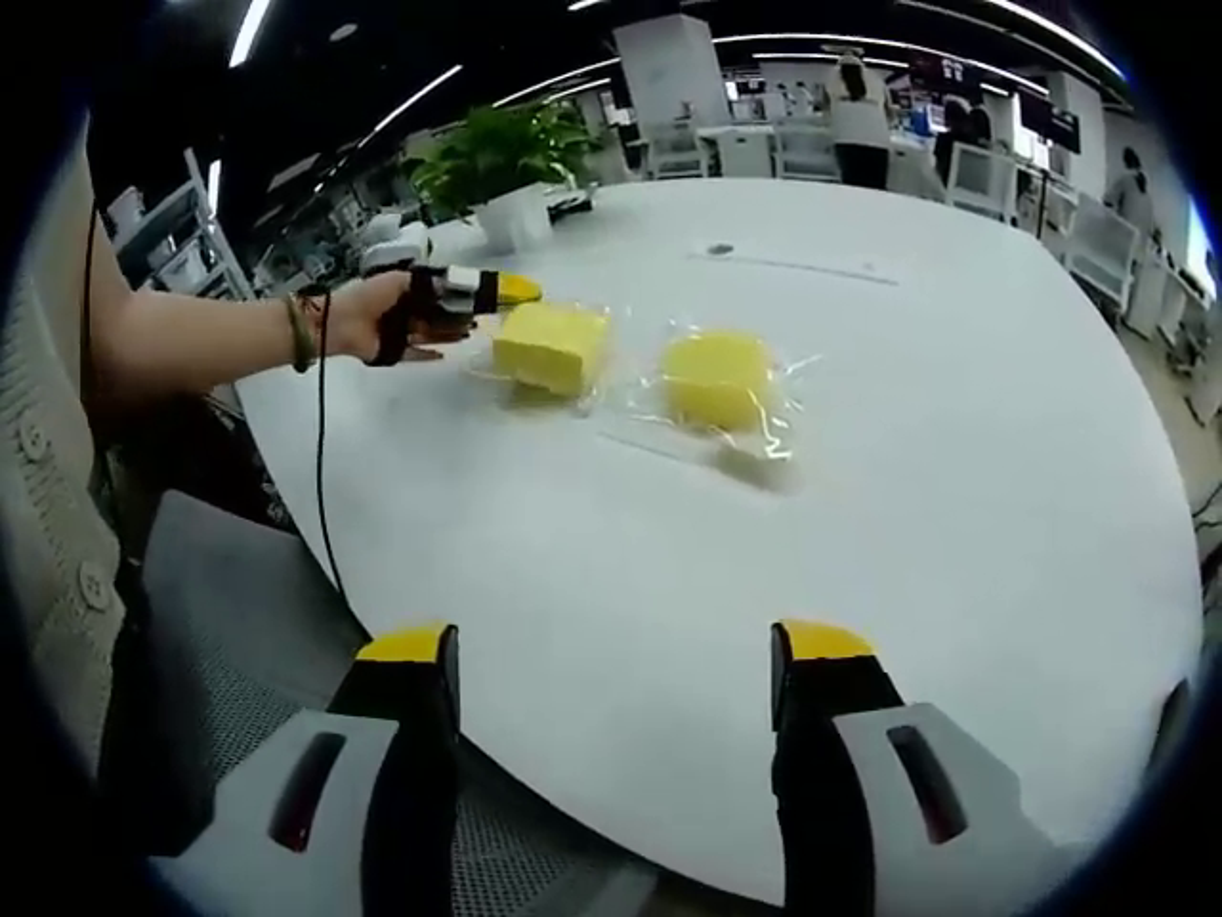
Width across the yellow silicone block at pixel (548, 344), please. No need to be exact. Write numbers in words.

Ten centimetres

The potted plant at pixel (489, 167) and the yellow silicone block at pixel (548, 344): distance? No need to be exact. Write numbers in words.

Fifty-two centimetres

